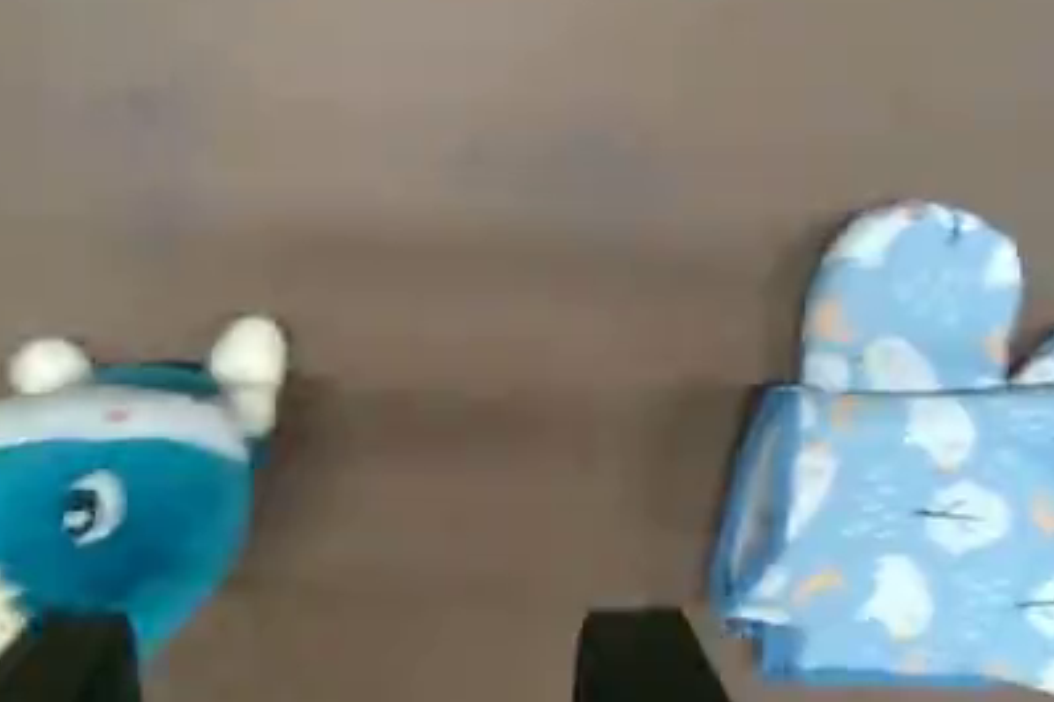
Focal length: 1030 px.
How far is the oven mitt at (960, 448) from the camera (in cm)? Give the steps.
Physical size ≈ 25.4 cm
Edge pixels: (948, 684), (972, 215)
Apparent size = √((972 - 948)² + (684 - 215)²) = 470 px
Distance = focal length · physical size / apparent size = 1030 · 25.4 / 470 = 55.7 cm
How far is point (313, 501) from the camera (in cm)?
54.7
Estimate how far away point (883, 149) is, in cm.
51.8
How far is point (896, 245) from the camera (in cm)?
50.5
